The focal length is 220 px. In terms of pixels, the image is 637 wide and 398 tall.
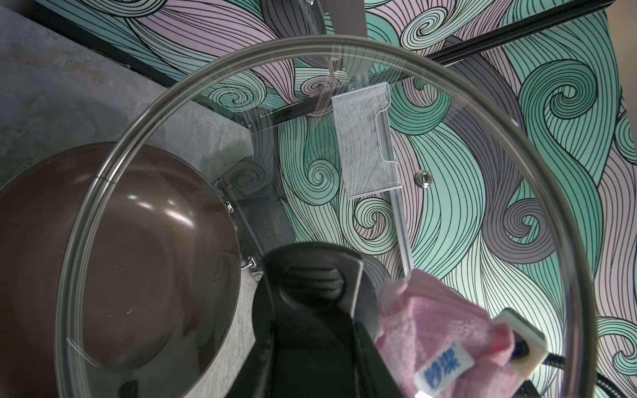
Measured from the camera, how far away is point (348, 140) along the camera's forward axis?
2.071ft

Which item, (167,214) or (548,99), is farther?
(548,99)

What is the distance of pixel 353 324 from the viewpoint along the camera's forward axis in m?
0.085

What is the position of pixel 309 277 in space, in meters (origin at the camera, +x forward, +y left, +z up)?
(0.085, 0.002, -0.027)

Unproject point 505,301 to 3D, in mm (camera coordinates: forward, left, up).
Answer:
(590, -508, -246)

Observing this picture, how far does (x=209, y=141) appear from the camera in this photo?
53.5 centimetres

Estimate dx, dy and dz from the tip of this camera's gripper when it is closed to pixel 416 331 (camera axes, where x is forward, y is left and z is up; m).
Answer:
(0.028, -0.056, -0.016)

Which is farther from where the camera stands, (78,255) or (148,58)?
(148,58)

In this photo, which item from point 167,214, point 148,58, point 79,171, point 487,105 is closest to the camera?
point 487,105

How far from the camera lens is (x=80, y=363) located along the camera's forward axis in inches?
5.65

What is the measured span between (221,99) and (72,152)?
0.427 meters

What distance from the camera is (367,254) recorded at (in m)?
0.688

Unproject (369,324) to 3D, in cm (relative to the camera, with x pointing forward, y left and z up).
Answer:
(8.9, -2.2, -4.6)

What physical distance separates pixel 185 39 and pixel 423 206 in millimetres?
660

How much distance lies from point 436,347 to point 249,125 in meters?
0.729

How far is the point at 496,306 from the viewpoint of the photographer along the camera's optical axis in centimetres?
59.7

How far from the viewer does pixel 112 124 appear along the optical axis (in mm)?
339

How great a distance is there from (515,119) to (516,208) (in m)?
0.213

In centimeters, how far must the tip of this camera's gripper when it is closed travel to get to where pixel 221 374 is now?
47.0

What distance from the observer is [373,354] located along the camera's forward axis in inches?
2.75

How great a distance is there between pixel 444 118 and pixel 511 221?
0.307 m

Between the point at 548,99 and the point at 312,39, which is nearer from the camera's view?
the point at 312,39

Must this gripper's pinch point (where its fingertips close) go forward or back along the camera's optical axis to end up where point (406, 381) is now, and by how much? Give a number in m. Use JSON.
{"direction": "forward", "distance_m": 0.019}

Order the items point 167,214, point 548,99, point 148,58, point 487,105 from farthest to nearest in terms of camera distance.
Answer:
point 548,99
point 148,58
point 167,214
point 487,105

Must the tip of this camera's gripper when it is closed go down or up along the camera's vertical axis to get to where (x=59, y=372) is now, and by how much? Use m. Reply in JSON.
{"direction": "down", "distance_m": 0.047}

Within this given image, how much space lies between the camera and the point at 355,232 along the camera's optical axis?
2.282 feet

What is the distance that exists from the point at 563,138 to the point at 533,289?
36.0cm
